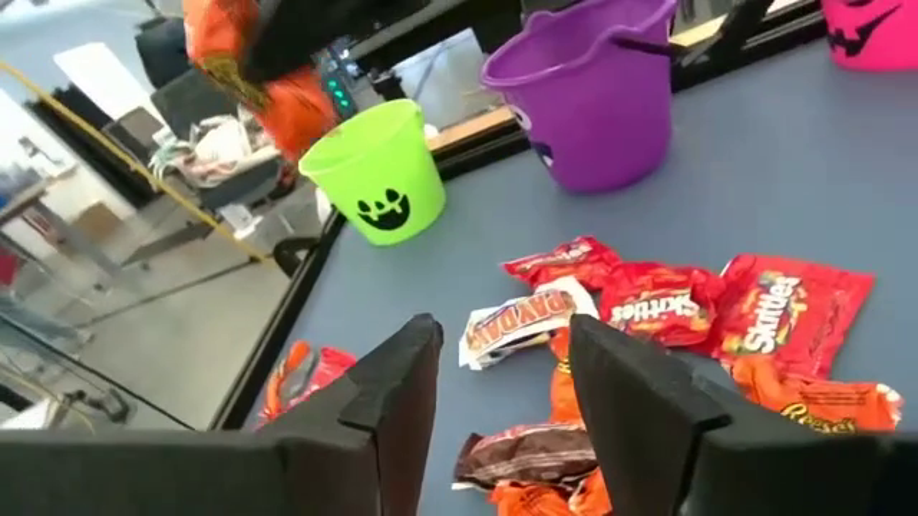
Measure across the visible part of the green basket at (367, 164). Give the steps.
Physical size ≈ 12.0 cm
Edges: (343, 213), (423, 133)
Apparent size = √((423 - 343)² + (213 - 133)²) = 113 px
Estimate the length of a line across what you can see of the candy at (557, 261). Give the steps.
Physical size ≈ 7.7 cm
Edges: (515, 259), (614, 264)
Apparent size = √((614 - 515)² + (264 - 259)²) = 99 px
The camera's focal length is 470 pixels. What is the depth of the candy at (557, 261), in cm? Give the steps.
Distance = focal length · physical size / apparent size = 470 · 7.7 / 99 = 36.6 cm
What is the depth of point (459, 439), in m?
0.29
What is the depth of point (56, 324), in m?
3.74
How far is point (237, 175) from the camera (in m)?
2.77
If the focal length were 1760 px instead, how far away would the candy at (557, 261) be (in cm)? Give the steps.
Distance = focal length · physical size / apparent size = 1760 · 7.7 / 99 = 136.9 cm
